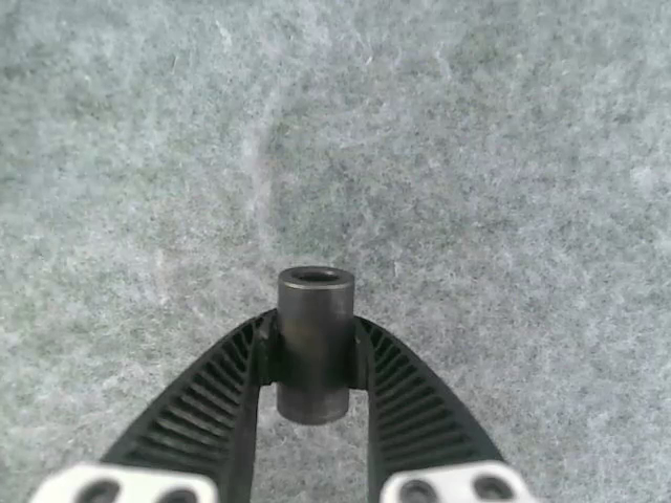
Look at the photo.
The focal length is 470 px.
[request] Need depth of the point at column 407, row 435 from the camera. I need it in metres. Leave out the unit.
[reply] 0.089
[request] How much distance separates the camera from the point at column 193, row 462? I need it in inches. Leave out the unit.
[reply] 3.2
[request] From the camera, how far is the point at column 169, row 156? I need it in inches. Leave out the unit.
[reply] 6.2
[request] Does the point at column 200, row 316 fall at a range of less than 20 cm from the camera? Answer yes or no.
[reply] Yes
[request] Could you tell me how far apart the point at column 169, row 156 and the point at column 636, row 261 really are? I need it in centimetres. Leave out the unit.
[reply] 16.2
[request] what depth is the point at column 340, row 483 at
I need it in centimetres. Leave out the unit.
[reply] 16.2
